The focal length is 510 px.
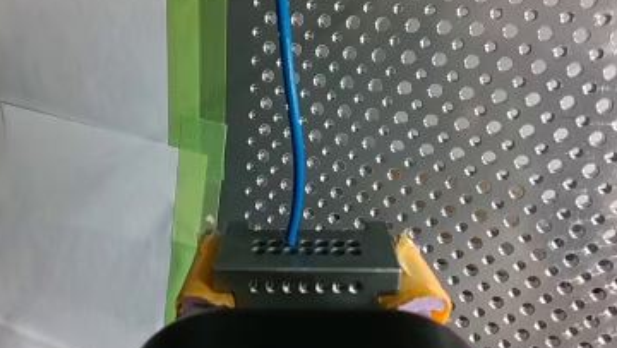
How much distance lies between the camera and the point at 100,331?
495mm

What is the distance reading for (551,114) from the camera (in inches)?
12.99

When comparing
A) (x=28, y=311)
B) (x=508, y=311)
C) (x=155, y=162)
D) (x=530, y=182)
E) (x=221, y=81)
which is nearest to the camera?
(x=530, y=182)

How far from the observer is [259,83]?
38.2 centimetres

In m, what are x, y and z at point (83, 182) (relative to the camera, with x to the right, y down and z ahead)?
(-0.202, 0.008, 0.459)

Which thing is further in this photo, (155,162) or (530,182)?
(155,162)

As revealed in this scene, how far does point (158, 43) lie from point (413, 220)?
236 millimetres

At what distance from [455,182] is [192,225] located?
212 millimetres

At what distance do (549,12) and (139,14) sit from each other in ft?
0.952

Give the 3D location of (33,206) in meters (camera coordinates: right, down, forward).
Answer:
(-0.263, 0.031, 0.489)

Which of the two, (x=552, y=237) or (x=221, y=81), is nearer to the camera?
(x=552, y=237)

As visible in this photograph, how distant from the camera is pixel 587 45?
0.314 metres

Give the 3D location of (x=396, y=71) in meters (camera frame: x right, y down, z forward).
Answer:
(0.059, -0.069, 0.350)

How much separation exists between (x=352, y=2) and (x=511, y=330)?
9.89 inches

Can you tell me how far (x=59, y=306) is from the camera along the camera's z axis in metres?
0.514

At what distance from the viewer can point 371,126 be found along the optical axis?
363mm

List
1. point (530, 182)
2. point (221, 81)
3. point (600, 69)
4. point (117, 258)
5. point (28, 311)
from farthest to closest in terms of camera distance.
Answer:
point (28, 311) → point (117, 258) → point (221, 81) → point (530, 182) → point (600, 69)

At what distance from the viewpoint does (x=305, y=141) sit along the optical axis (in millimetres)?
380

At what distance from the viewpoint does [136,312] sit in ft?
1.545

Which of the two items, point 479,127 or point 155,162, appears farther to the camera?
point 155,162

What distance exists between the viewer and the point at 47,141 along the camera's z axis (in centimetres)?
46.1

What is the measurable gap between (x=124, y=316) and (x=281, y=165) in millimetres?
223

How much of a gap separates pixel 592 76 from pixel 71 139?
0.403 metres
